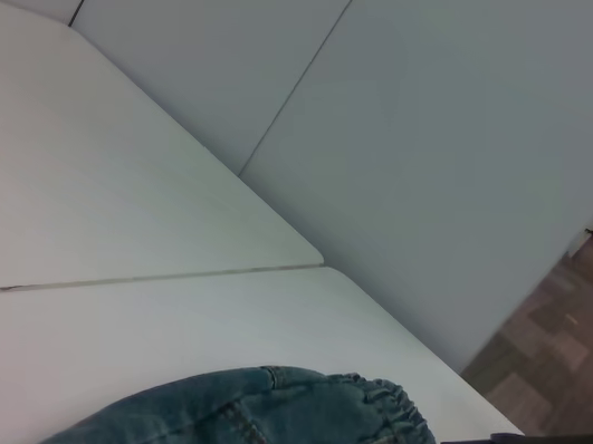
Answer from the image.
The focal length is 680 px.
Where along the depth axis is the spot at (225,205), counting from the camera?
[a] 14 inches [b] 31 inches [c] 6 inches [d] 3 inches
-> [b]
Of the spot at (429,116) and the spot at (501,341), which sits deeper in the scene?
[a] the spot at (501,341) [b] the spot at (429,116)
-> [a]
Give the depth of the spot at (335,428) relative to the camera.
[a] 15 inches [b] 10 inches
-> [a]
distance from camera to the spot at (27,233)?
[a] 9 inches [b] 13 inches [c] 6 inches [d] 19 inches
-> [d]
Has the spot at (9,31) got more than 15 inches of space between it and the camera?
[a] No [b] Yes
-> [b]
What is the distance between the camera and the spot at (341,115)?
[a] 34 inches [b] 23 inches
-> [a]
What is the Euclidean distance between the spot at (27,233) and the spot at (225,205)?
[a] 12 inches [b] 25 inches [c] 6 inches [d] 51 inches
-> [a]
